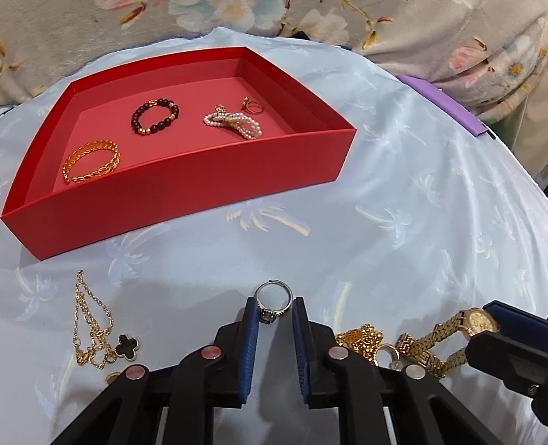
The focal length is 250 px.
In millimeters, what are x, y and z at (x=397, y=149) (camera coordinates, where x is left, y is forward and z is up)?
(-140, 254, 84)

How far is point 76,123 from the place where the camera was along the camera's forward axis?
0.222 meters

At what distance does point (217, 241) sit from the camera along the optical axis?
0.493ft

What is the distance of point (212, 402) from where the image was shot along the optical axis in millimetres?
59

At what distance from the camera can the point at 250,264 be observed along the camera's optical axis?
14.3 cm

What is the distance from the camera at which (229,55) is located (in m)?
0.287

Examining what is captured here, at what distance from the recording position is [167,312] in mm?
118

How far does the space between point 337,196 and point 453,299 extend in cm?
11.9

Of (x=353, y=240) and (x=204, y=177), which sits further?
(x=353, y=240)

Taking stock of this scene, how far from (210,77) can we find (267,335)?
1.074 feet

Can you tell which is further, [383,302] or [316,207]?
[316,207]

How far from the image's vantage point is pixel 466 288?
0.483ft

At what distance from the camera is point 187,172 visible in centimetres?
13.2

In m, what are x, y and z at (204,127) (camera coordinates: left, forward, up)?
(0.067, 0.227, 0.093)

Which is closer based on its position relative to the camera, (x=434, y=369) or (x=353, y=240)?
(x=434, y=369)

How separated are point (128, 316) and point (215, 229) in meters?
0.075

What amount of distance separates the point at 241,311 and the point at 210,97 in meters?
0.250
